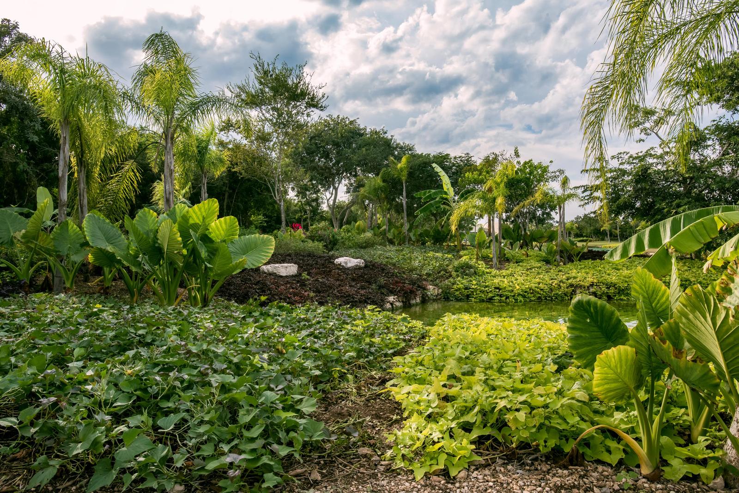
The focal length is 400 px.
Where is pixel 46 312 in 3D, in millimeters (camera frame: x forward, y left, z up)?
(3832, 3064, -627)

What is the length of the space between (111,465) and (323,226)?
21.1 metres

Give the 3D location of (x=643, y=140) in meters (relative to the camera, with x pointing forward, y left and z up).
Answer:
(17.50, -11.87, 4.59)

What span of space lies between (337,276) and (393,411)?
7433 mm

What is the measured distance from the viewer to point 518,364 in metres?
2.96

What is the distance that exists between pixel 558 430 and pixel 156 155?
1030 centimetres

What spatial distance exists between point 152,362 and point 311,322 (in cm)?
220

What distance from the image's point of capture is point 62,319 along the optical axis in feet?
11.8

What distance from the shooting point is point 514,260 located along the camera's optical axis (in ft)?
55.7

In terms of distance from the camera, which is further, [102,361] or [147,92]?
[147,92]

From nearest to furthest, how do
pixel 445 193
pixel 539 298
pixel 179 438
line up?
pixel 179 438 < pixel 539 298 < pixel 445 193

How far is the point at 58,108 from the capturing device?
7172mm

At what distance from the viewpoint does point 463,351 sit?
11.1 ft

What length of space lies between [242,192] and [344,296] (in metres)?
23.2

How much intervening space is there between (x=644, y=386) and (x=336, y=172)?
82.6 feet

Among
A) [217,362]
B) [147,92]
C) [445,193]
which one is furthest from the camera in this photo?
[445,193]

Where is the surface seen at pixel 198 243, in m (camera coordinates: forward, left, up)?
(5.57, 2.36, 0.04)

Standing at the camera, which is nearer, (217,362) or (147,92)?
(217,362)

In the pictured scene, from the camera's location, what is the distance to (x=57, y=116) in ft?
23.9

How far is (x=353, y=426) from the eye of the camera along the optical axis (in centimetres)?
261

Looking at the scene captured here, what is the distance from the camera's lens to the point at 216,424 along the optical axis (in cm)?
206

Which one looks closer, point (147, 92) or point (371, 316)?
point (371, 316)

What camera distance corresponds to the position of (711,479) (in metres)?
1.85
